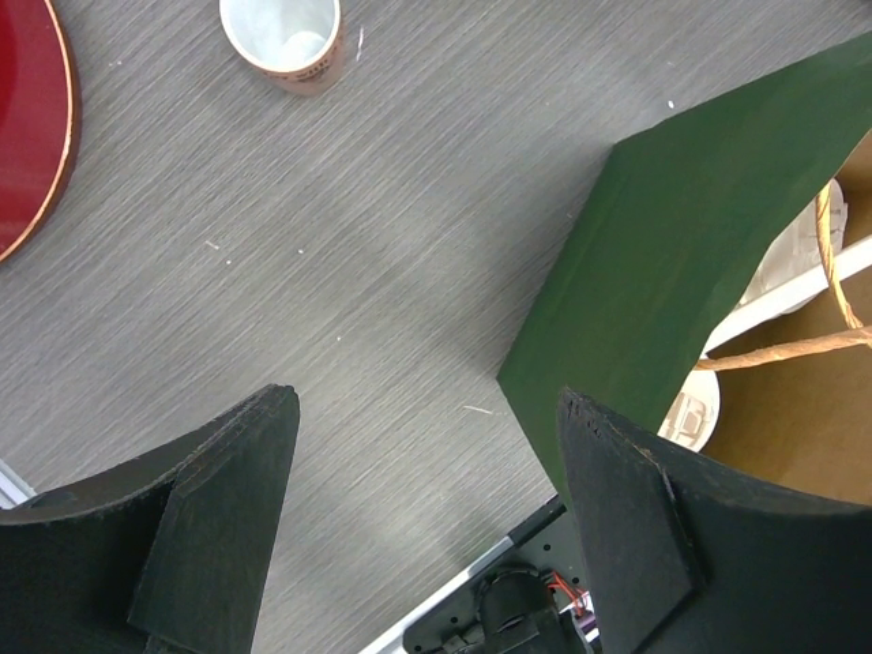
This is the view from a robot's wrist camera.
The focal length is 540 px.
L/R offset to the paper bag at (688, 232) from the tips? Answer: Just about 0.104 metres right.
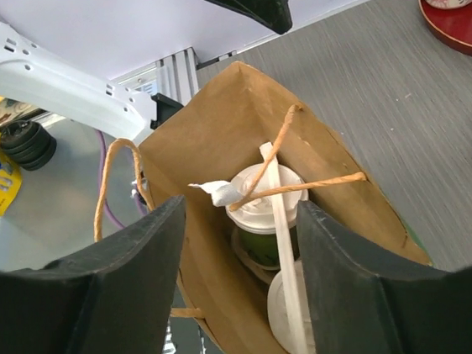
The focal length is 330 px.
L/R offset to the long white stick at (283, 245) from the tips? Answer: Just about 0.035 metres right.
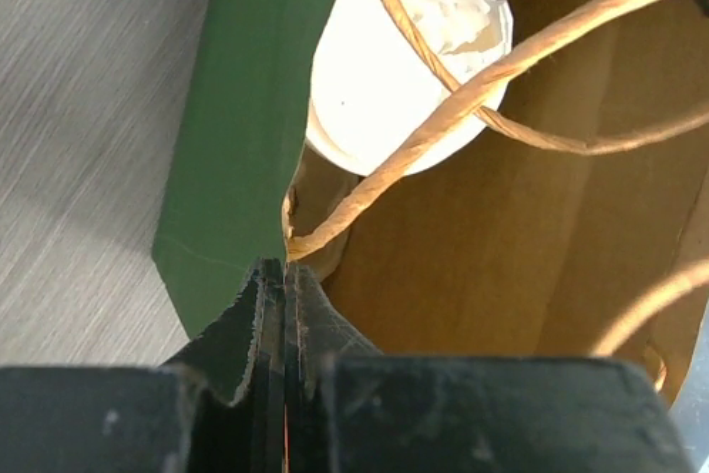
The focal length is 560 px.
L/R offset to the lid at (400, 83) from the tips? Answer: Just about 0.043 metres right.
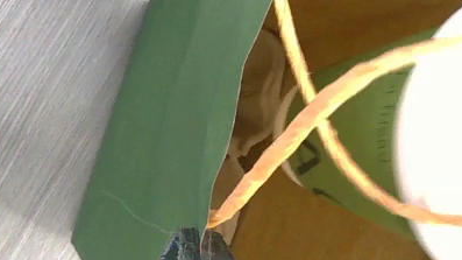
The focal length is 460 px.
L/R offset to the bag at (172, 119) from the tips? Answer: Just about 0.011 metres left.
